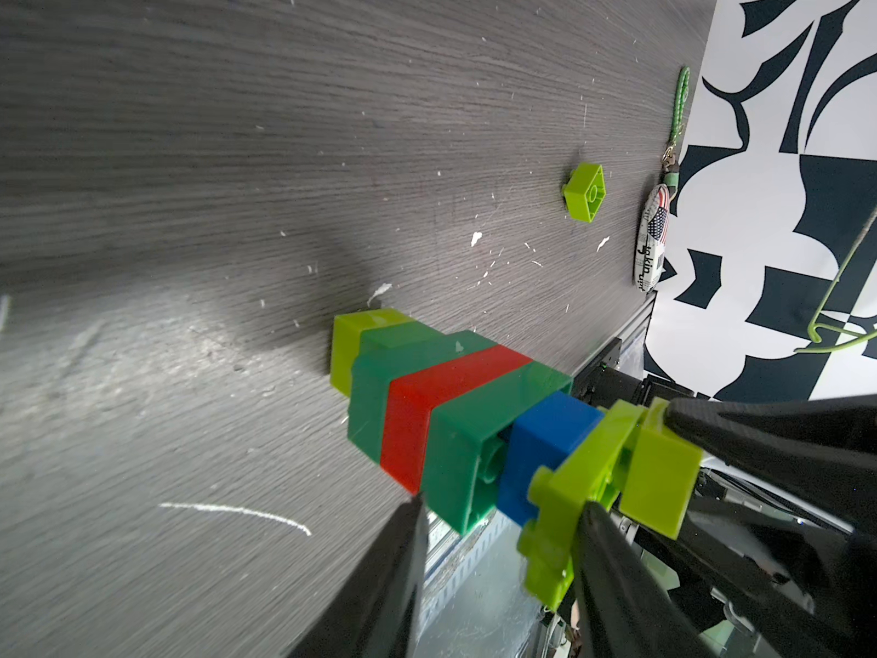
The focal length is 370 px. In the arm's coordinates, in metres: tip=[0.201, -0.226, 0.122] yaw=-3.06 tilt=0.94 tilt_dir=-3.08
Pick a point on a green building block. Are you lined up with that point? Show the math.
Green building block: pixel (446, 410)
Where the gripper would land if lowered straight down: (459, 501)
Offset right in the picture ≈ 0.012 m (measured in the arm's xy plane; from this camera angle, the point appears left of the landing spot)
Offset up in the picture ≈ 0.014 m
Picture right, in the arm's axes = (cos(yaw), sin(yaw)) = (cos(-3.06), sin(-3.06)) = (-0.997, -0.082)
Picture up, in the arm's axes = (-sin(yaw), cos(yaw)) = (0.082, -0.997)
Move = offset right × picture right + offset up × picture up = 0.012 × (-0.997, -0.082) + 0.014 × (0.082, -0.997) = (-0.011, -0.015) m
Target = tip + move = (0.201, -0.226) + (-0.011, -0.015) = (0.190, -0.241) m
Distance to move = √((-0.011)² + (-0.015)²) = 0.019 m
Lined up (within 0.02 m)? 0.019 < 0.02, so yes
